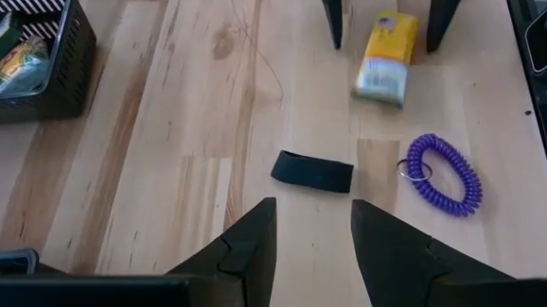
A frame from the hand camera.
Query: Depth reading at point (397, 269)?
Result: about 0.07 m
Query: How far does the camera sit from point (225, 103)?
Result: about 0.26 m
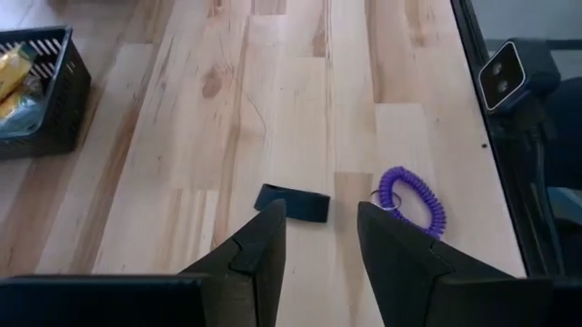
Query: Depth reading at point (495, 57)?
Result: about 0.24 m
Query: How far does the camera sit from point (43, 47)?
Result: about 0.27 m
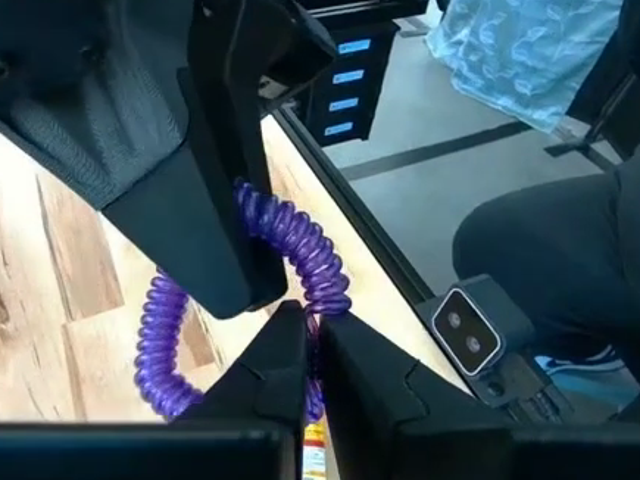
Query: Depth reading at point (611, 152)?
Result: about 1.94 m
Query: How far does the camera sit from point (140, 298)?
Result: about 0.32 m
